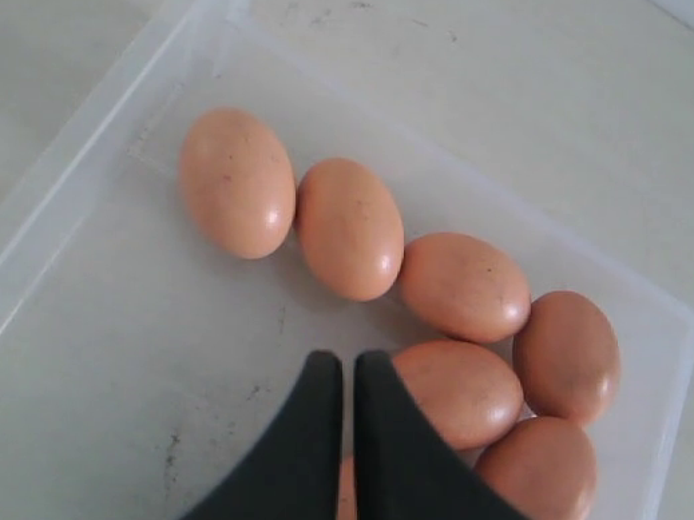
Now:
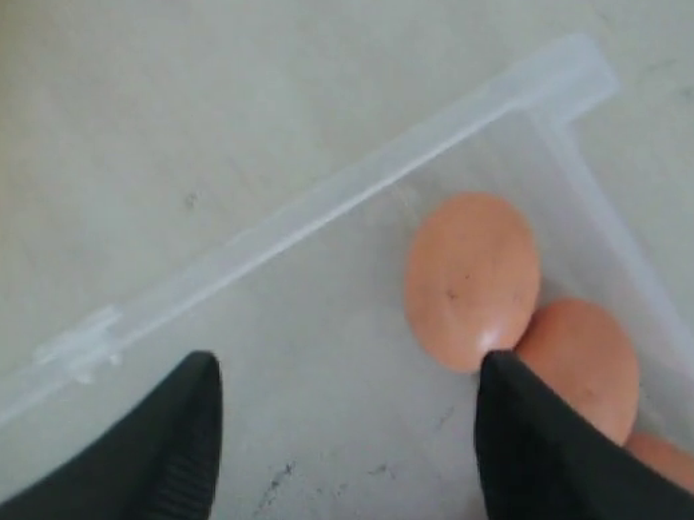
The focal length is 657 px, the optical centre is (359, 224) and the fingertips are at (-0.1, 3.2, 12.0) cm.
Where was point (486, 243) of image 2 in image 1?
[232, 130]
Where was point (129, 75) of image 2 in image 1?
out of view
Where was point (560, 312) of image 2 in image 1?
[313, 171]
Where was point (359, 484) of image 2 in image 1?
[244, 414]
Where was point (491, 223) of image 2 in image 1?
[229, 118]
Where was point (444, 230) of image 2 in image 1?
[197, 138]
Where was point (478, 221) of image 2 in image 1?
[218, 121]
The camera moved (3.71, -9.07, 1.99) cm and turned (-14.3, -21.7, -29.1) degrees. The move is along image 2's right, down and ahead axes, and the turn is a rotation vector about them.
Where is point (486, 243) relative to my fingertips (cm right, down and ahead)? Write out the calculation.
In image 1: (232, 130)
Lens distortion: small
Without the rotation = (232, 130) rotated by (14.3, 21.7, 29.1) degrees = (587, -35)
Disparity in y = -35 - 243 = -278 px
Pixels from centre = -35 - 224 = -259 px
Depth = (focal length * move down - pixels from centre * move ahead) / disparity = (657 * (-9.07) - (-259) * 1.99) / (-278) = (-5958.99 - (-515.41)) / (-278) = -5443.58 / (-278) = 19.6 cm
Right of the camera = (x - centre x) * depth / focal length = (486 - 359) * 19.6 / 657 = 3.8 cm
Down from the camera = (y - centre y) * depth / focal length = (243 - 224) * 19.6 / 657 = 0.6 cm
Offset = (right, down, depth) - fingertips = (3.8, 0.6, 19.6) - (-0.1, 3.2, 12.0) = (3.9, -2.6, 7.6) cm
Between the fingers? no
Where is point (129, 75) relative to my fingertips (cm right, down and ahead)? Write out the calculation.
In image 1: out of view, so can't triangulate
Estimated depth: about 24.1 cm
Right of the camera = (x - centre x) * depth / focal length = (129 - 359) * 24.1 / 657 = -8.4 cm
Down from the camera = (y - centre y) * depth / focal length = (75 - 224) * 24.1 / 657 = -5.5 cm
Offset = (right, down, depth) - fingertips = (-8.4, -5.5, 24.1) - (-0.1, 3.2, 12.0) = (-8.3, -8.7, 12.1) cm
Between the fingers? no
